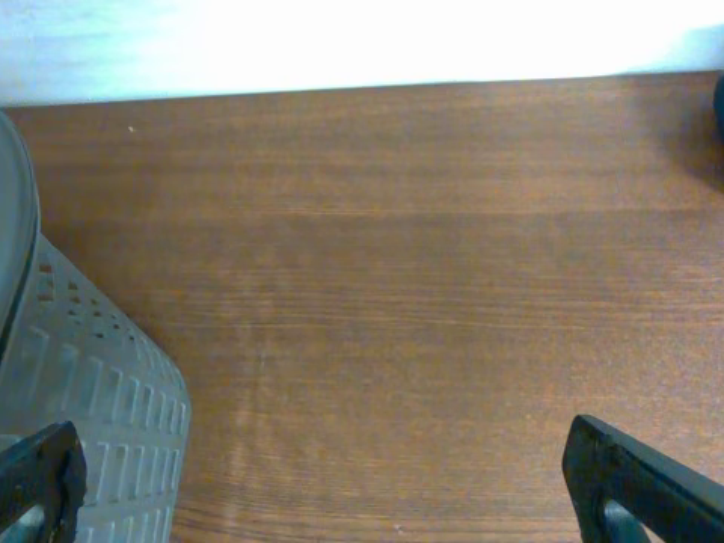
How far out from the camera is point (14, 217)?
0.145 m

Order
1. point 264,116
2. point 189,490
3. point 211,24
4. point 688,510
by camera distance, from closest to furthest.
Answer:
point 688,510, point 189,490, point 211,24, point 264,116

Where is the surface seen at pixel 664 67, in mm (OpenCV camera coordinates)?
(289, -196, 487)

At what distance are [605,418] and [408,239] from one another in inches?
8.21

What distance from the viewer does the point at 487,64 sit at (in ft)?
1.586

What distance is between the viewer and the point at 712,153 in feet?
1.501

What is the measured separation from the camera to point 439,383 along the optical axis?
1.287ft

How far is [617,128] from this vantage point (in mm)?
473

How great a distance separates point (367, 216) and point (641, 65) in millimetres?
302

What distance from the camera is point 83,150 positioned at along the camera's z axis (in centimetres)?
50.2

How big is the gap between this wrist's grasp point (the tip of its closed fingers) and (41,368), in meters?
0.142

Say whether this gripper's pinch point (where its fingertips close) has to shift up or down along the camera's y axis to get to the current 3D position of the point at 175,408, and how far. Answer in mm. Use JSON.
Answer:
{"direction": "down", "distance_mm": 65}

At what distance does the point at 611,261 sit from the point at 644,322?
5.5 centimetres

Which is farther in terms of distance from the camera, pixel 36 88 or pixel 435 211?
pixel 36 88

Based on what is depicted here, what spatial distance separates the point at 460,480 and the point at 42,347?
29.7 centimetres

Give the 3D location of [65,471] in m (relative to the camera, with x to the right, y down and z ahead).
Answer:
(-0.054, 0.037, 0.086)

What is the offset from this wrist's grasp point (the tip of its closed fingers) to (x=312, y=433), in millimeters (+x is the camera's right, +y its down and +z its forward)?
(-31, 93, 288)

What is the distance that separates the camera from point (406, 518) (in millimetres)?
357

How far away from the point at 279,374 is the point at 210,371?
0.197ft

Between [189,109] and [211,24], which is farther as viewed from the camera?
[189,109]

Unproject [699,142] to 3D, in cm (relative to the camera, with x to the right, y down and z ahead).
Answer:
(30.4, -11.7, 46.2)

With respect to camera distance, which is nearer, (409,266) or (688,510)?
(688,510)

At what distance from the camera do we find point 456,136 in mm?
480

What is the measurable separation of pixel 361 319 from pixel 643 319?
22.5 centimetres

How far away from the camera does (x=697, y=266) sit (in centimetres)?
41.9

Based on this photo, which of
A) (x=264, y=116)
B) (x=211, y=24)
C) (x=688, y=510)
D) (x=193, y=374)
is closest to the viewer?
(x=688, y=510)

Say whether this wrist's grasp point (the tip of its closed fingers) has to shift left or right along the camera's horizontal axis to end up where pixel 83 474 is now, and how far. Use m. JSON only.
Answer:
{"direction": "left", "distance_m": 0.048}
